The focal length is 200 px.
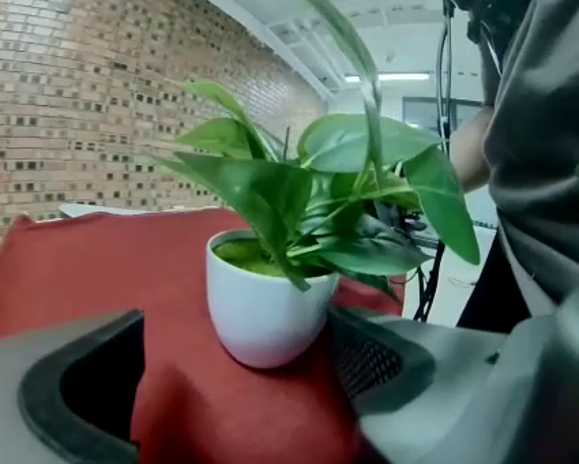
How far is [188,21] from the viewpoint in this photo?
1.261m

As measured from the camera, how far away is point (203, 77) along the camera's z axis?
5.340ft

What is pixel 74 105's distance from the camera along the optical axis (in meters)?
0.765

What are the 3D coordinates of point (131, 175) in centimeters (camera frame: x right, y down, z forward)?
(-124.0, -43.6, 130.1)

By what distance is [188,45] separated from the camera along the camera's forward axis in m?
1.364

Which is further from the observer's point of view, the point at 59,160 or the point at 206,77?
the point at 206,77

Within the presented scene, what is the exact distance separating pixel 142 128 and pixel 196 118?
1.952 feet

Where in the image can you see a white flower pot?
[266,310]

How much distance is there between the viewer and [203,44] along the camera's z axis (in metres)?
1.498

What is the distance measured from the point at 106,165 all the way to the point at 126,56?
90.9cm

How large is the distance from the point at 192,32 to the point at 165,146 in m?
1.252

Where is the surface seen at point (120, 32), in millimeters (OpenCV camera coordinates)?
(-1213, -1543, 815)

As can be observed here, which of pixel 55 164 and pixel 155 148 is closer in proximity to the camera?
pixel 55 164

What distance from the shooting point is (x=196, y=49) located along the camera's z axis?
1455 millimetres

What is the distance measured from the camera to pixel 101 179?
109.8cm

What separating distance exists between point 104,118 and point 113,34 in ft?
2.316

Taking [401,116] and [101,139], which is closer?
[101,139]

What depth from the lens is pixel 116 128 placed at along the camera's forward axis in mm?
1086
